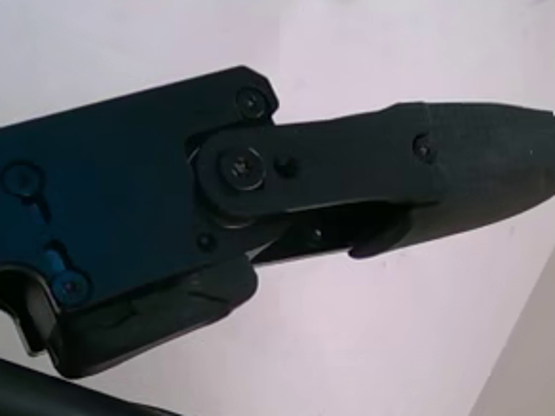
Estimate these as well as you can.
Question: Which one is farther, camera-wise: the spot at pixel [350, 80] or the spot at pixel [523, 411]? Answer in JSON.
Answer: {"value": "spot at pixel [523, 411]"}

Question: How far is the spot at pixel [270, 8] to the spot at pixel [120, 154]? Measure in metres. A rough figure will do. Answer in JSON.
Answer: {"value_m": 0.23}

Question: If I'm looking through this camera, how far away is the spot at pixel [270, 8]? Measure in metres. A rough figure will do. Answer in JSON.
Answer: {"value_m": 0.30}

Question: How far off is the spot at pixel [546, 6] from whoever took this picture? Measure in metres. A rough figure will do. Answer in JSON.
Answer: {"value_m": 0.49}

